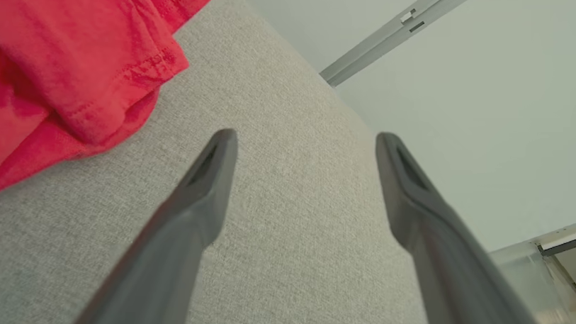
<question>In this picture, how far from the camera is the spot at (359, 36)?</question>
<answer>0.729 m from the camera.</answer>
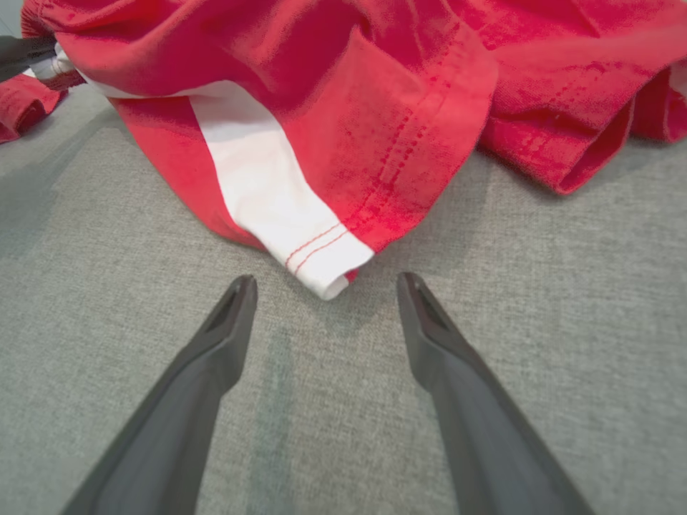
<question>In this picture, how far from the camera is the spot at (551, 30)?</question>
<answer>0.122 m from the camera.</answer>
